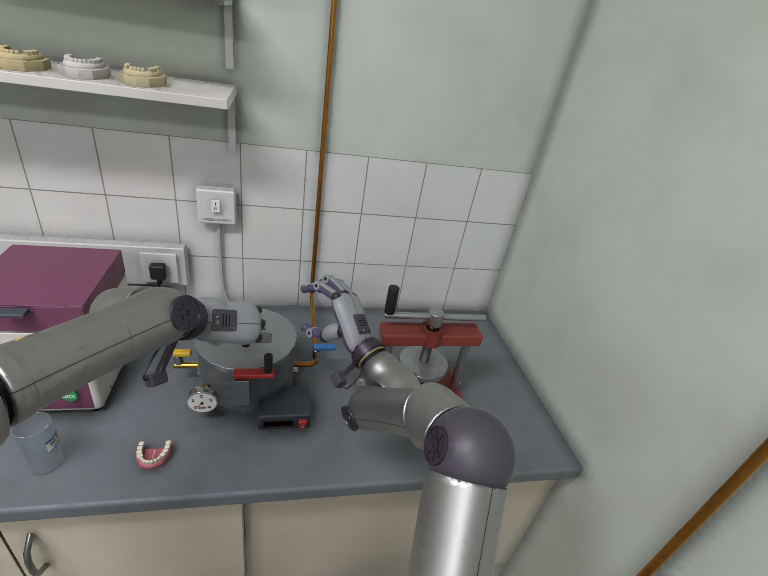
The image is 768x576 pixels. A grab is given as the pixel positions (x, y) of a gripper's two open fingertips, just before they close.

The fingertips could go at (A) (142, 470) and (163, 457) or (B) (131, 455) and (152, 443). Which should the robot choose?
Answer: B

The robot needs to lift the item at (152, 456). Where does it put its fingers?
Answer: [[150, 472], [154, 445]]

